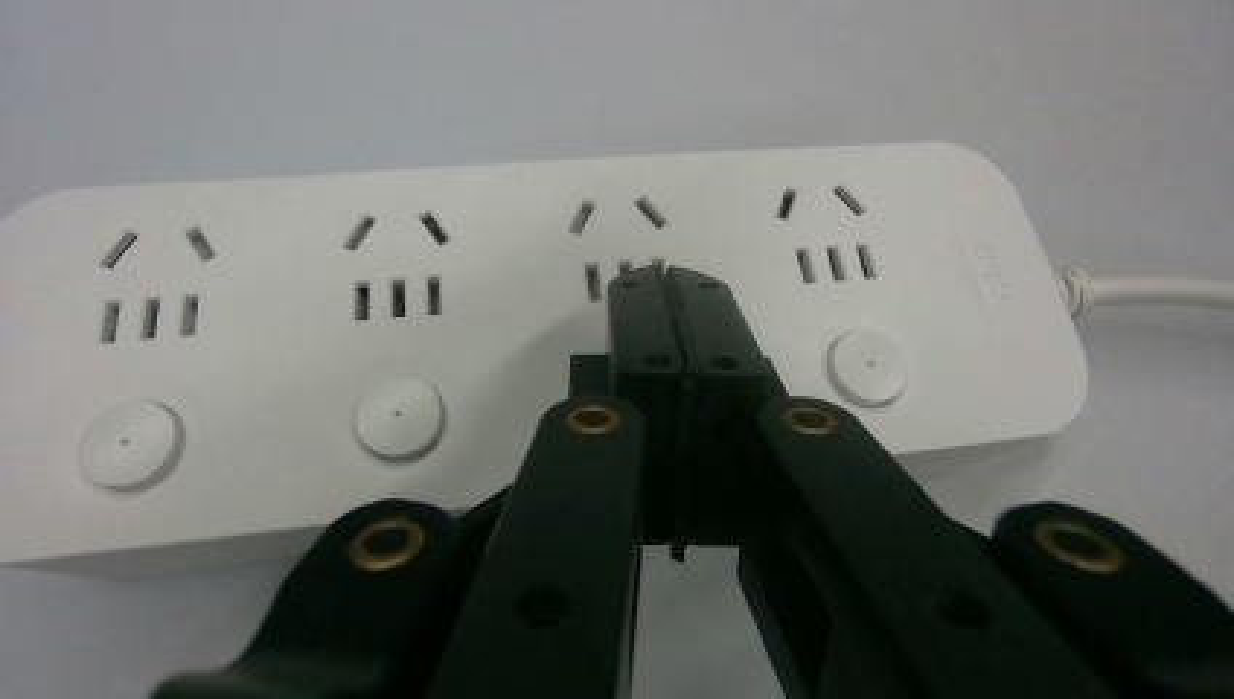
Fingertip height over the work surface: 3.5 cm.
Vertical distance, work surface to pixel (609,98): 0.0 cm.
